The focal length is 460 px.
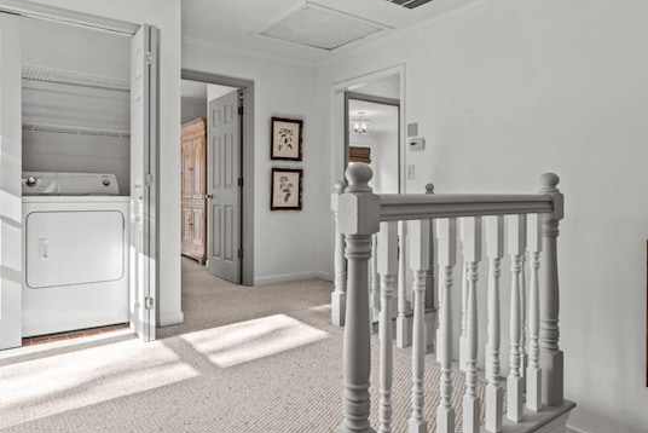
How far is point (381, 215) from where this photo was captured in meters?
1.19

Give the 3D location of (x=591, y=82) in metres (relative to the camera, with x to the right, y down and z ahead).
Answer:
(1.67, -0.83, 2.91)

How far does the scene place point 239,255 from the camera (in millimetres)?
4927

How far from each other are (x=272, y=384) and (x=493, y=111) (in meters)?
2.52

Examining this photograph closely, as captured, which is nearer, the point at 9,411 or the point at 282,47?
the point at 9,411

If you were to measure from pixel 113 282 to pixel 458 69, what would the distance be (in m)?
3.15

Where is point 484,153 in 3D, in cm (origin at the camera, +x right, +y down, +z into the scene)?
(122, -49, 354)

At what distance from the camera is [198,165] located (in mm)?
6722

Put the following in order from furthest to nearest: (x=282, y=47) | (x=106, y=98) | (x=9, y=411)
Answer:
(x=282, y=47) > (x=106, y=98) > (x=9, y=411)

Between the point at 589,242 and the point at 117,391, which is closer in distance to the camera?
the point at 117,391

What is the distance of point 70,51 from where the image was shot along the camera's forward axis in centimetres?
339

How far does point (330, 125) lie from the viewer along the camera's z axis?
5.12 m

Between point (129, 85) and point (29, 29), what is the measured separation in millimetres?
742

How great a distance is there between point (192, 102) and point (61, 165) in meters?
3.98

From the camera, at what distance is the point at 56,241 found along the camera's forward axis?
10.1ft

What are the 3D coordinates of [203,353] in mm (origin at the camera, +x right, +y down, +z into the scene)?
(-737, 840, 2767)

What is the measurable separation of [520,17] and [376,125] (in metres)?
6.41

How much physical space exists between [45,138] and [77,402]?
2.11m

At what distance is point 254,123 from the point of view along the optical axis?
15.8 feet

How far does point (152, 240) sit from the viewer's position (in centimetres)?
298

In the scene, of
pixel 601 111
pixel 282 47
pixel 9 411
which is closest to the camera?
pixel 9 411

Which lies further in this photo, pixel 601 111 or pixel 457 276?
pixel 457 276

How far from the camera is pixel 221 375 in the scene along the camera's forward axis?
2443mm
